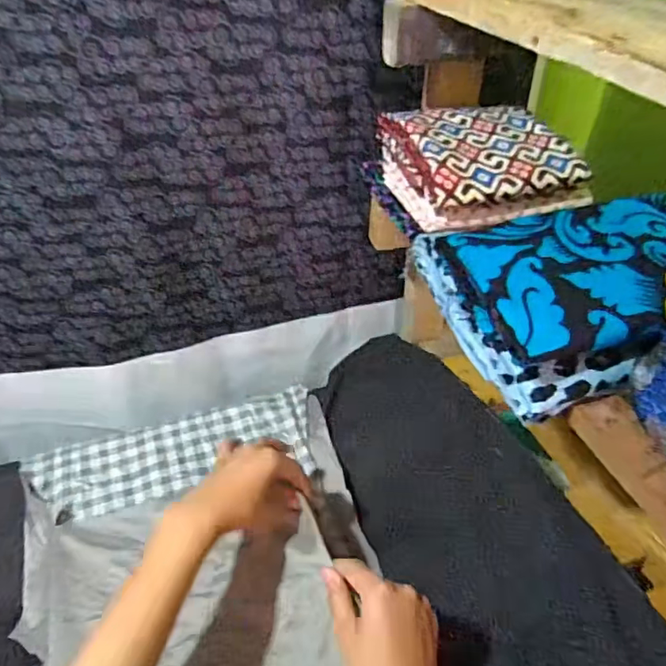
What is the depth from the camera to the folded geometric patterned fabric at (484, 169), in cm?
56.3
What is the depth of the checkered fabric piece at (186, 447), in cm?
62.1
